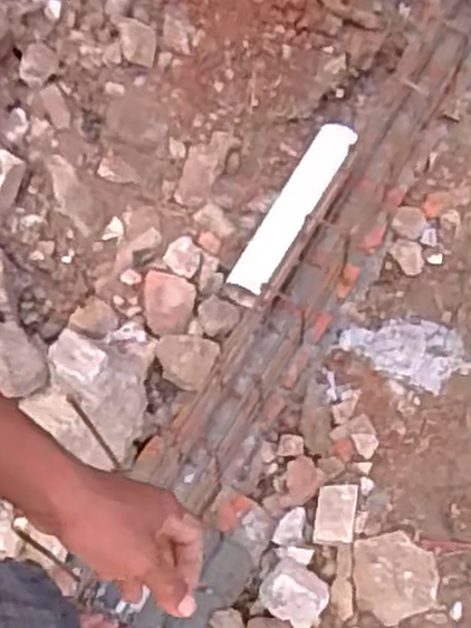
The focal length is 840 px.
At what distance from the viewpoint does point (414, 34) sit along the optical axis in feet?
5.653

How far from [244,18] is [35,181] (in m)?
0.497

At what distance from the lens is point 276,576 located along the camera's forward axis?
139.9 cm

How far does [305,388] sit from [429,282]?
0.316 metres

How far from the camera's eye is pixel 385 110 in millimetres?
1671

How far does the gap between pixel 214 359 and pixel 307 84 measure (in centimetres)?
56.3

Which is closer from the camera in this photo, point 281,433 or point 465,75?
point 281,433

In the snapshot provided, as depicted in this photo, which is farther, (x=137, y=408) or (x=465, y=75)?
(x=465, y=75)

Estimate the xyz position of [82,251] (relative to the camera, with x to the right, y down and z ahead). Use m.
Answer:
(-0.272, -0.109, 1.529)

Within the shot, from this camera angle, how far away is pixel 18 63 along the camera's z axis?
1.487 m

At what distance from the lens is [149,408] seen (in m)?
1.517

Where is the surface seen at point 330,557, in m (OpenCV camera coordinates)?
(0.165, 0.420, 1.426)

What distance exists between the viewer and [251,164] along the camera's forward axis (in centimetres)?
165.3

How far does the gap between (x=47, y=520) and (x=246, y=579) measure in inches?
37.65

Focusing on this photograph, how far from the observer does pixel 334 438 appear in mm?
1516

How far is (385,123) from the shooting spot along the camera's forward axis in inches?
65.72

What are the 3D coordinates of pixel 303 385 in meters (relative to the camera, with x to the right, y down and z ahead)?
(0.127, 0.135, 1.576)

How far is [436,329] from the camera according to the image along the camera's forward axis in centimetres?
155.8

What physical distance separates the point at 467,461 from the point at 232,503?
417 mm

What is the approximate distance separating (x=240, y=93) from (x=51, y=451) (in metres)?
1.231
